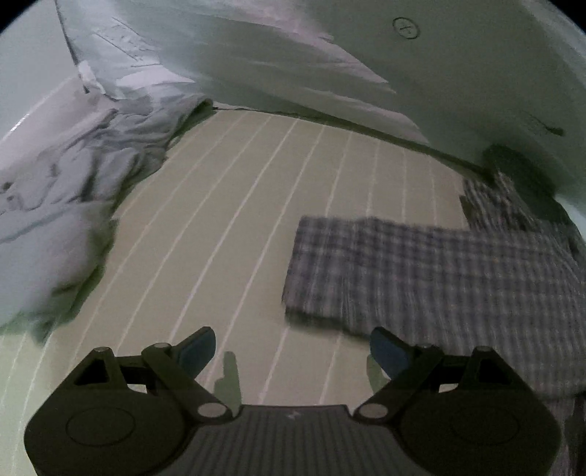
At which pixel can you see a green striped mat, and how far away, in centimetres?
(227, 220), 23.4 centimetres
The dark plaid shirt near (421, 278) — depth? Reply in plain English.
19.7 centimetres or so.
